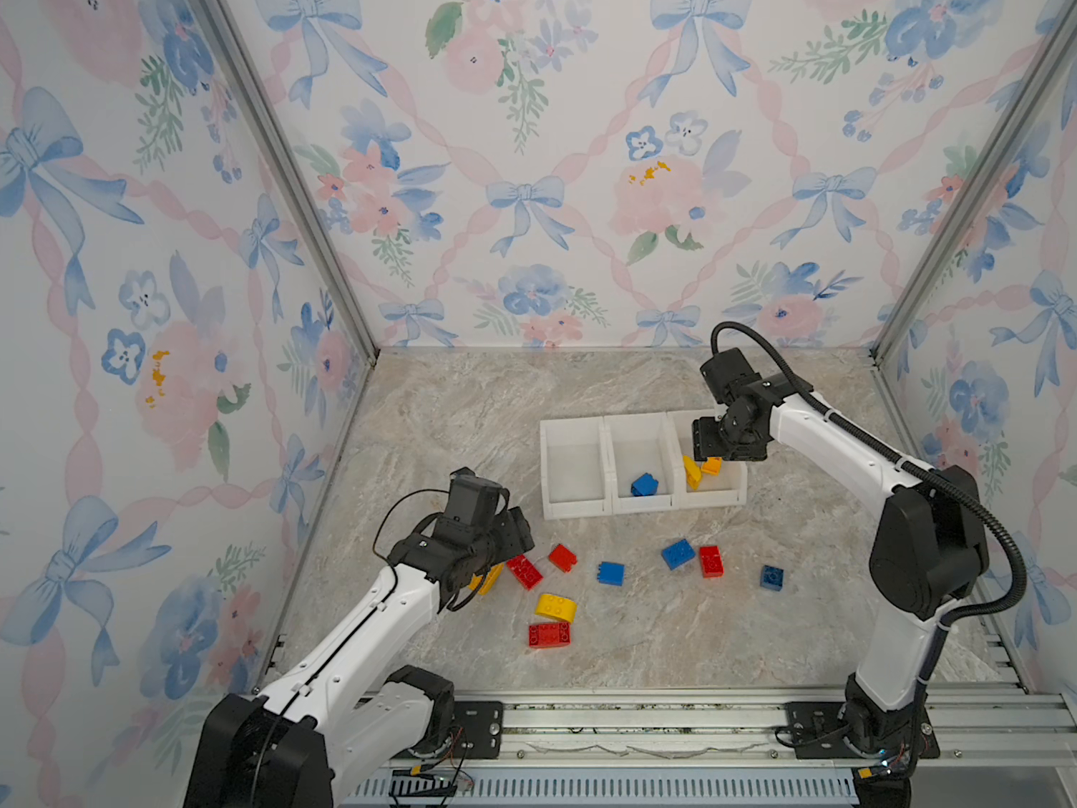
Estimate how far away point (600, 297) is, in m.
1.159
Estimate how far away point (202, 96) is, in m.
0.747
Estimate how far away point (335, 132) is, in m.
0.888
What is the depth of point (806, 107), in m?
0.864
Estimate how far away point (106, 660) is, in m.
0.591
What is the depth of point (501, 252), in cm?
107.4
